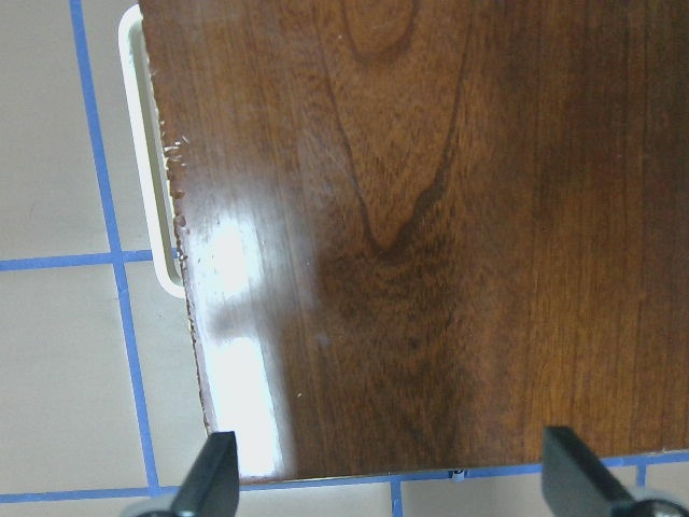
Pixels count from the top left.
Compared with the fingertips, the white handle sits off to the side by 13.1cm left.
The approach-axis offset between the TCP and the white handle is 13.1cm.
